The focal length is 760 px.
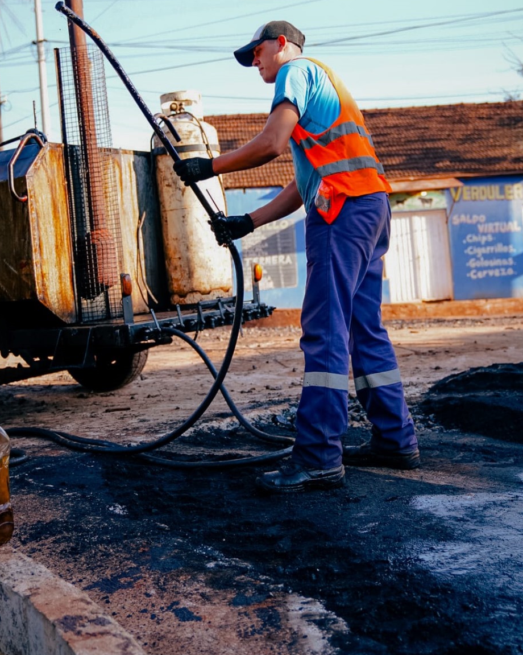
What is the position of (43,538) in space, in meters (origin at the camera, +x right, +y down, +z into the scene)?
(-0.83, 0.80, 2.91)

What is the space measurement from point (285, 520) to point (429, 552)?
61 centimetres

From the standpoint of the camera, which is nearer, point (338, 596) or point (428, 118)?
point (338, 596)

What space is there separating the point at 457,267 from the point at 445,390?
41.0ft

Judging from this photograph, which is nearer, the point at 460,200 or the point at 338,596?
the point at 338,596

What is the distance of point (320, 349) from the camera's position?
3.27 metres

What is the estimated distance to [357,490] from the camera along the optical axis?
3240mm

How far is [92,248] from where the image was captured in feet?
19.4

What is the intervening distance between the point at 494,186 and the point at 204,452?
15517 mm

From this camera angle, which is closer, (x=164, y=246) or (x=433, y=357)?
(x=164, y=246)

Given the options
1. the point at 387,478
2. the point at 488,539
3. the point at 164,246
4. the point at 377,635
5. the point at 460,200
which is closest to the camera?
the point at 377,635

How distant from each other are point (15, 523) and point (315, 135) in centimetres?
207

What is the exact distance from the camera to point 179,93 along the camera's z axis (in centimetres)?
683

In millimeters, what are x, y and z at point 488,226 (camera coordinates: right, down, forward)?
(5356, -2393, 17951)

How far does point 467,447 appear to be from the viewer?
13.6ft

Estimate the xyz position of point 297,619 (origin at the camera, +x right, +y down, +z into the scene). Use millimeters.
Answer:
(100, 806, 2113)

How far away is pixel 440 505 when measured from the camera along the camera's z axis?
117 inches

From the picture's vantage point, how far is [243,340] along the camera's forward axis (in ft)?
44.4

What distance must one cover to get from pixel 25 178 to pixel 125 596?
384 centimetres

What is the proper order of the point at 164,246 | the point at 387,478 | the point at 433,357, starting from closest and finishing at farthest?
the point at 387,478
the point at 164,246
the point at 433,357

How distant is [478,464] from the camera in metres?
3.76

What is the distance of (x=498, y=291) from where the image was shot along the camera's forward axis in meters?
17.9

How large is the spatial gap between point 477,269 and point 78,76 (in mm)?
13591
